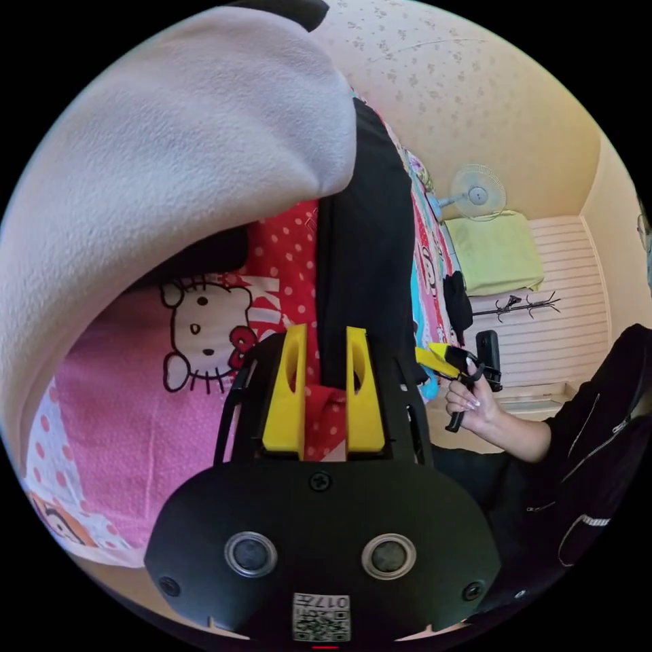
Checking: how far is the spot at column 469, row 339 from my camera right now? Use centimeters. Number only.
219.1

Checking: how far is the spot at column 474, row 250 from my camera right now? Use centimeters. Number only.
173.6

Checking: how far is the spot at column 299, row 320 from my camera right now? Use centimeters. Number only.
16.4

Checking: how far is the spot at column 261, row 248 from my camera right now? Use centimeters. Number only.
14.1

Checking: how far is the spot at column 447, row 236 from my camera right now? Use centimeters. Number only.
189.5

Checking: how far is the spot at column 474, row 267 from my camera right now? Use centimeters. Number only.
176.8

